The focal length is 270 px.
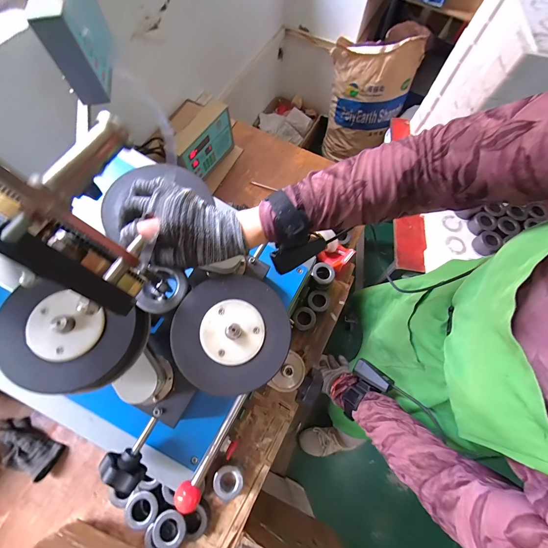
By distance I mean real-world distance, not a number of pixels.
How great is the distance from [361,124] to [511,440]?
1478mm

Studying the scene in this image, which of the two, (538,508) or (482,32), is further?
(482,32)

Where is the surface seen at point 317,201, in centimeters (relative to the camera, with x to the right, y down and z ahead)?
(4.8, -8.0, 30.4)

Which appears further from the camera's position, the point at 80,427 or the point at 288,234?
the point at 80,427

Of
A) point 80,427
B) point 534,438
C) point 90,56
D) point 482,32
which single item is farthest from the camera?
point 482,32

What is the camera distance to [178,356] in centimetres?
29.3

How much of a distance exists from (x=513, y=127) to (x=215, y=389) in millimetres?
356

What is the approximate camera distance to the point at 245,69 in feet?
4.83

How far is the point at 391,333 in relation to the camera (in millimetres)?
547

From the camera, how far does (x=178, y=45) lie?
1.38 metres

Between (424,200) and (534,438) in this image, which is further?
(424,200)

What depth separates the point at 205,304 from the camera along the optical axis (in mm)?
314

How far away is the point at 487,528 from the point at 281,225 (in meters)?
0.35

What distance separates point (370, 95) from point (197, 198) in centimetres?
129.8

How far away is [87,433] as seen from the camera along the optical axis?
44.5 cm

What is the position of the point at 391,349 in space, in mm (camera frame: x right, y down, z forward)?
(232, 148, 541)

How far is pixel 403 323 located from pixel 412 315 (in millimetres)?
31

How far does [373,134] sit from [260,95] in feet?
2.28

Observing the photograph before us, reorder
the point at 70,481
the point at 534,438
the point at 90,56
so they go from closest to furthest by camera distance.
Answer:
1. the point at 534,438
2. the point at 90,56
3. the point at 70,481

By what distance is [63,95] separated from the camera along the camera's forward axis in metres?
0.59

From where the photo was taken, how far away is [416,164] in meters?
0.28

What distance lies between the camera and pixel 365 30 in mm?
1282

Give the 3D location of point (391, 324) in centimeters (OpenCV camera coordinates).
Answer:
(24.0, 10.4, 56.1)
